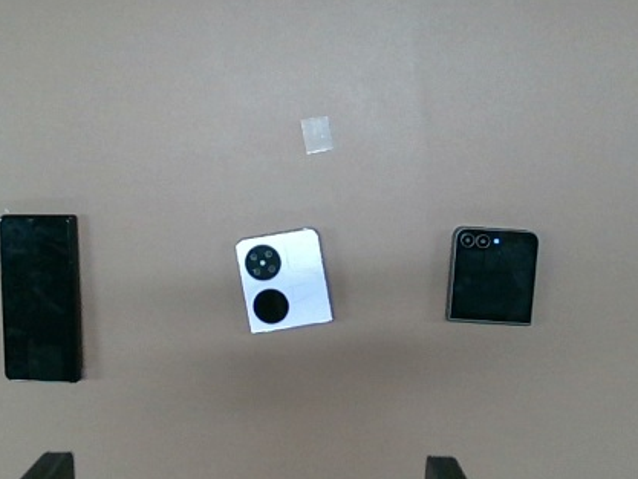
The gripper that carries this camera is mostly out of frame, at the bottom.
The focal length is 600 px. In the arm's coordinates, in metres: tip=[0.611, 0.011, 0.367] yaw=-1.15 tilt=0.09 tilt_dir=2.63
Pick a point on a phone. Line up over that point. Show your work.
Phone: pixel (37, 244)
Going straight down, the gripper lands at: (308, 256)
Gap right in the image ≈ -0.249 m
Gap up in the image ≈ 0.013 m
Image right, in the arm's axes = (cos(yaw), sin(yaw)) = (cos(-1.15), sin(-1.15)) = (0.408, -0.913)
Image up, in the arm's axes = (-sin(yaw), cos(yaw)) = (0.913, 0.408)
Move = gap right × image right + gap up × image up = -0.249 × (0.408, -0.913) + 0.013 × (0.913, 0.408) = (-0.090, 0.233) m
New position = tip + move = (0.611, 0.011) + (-0.090, 0.233) = (0.521, 0.244) m
Distance to move = √((-0.090)² + 0.233²) = 0.250 m
Lined up to begin with (within 0.02 m)? 0.250 ≥ 0.02, so no
